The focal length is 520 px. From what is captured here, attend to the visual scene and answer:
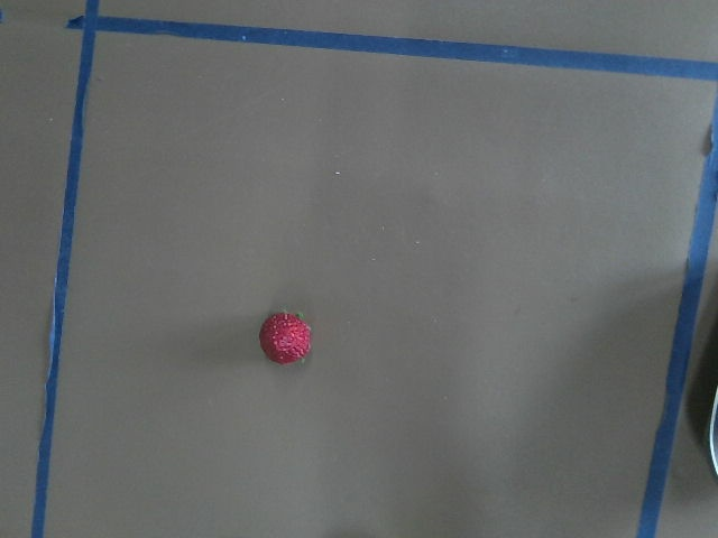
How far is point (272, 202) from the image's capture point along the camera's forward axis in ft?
1.097

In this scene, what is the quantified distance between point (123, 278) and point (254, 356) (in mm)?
106

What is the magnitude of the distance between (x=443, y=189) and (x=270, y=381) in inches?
6.52

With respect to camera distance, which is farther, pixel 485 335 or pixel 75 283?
pixel 75 283

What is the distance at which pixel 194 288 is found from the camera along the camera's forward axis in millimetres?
347

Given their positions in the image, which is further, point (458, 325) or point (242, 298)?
point (242, 298)

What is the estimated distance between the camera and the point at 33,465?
37.5 centimetres

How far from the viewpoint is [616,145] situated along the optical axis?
29.6 cm

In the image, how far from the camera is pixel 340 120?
0.324m

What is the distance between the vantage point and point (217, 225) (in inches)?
13.46

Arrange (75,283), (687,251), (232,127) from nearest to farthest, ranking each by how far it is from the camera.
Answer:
(687,251) → (232,127) → (75,283)

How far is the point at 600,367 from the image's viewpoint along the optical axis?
303mm

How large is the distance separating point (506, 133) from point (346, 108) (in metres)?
0.099

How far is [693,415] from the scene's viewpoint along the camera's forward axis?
295 millimetres

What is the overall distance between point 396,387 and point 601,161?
0.593ft

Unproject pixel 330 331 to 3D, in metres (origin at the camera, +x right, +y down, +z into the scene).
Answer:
(-0.019, 0.041, 0.332)

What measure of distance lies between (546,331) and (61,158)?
0.343 metres

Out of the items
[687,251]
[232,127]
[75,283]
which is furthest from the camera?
[75,283]

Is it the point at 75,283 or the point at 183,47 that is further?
the point at 75,283

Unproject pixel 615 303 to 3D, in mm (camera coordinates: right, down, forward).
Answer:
(147, 21, 300)

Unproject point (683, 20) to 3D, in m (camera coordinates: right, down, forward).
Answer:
(0.180, -0.137, 0.287)

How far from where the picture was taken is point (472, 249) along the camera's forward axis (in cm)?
31.3

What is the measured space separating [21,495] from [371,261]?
31.2cm
